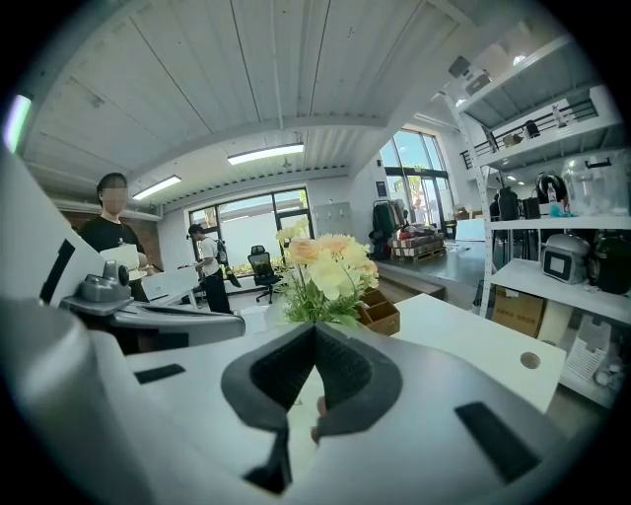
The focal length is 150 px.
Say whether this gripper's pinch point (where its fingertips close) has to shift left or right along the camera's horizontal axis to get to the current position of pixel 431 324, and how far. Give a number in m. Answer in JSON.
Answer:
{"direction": "right", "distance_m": 0.391}

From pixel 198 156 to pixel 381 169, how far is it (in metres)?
4.345

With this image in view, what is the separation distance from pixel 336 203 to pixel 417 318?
3.143m

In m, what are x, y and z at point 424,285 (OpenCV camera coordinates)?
(1.510, 0.486, 1.764)

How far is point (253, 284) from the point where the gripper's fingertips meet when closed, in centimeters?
391.7

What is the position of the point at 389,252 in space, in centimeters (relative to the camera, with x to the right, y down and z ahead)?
(177.0, 6.1, 331.0)

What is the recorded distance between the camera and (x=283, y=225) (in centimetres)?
383.8

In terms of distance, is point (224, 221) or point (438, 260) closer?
point (438, 260)

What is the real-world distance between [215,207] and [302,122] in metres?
3.255

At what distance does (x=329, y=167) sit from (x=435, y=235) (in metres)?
2.982

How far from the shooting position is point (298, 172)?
345.4 centimetres

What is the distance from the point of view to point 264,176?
3375 millimetres

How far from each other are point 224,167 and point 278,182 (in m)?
1.312

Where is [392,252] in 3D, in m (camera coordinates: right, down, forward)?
(1.735, 0.057, 3.105)

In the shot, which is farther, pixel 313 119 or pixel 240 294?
pixel 240 294

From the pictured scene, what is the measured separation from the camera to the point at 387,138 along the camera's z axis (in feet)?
6.700

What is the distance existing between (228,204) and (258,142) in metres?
2.196

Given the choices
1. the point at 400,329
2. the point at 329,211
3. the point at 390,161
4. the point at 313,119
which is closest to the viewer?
the point at 400,329

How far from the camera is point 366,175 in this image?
145.97 inches

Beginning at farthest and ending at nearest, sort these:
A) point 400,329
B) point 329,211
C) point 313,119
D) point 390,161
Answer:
1. point 390,161
2. point 329,211
3. point 313,119
4. point 400,329

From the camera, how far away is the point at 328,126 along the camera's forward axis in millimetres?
1773

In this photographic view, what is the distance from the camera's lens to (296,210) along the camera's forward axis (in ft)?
12.688

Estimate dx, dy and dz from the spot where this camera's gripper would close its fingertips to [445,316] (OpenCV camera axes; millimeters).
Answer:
(461, 177, 291)

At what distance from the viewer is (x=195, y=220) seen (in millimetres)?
3565

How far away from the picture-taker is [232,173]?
2.843 m

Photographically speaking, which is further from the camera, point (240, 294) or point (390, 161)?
point (390, 161)

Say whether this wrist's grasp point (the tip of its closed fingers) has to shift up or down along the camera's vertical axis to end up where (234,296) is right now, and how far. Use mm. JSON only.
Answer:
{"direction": "down", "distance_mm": 1094}
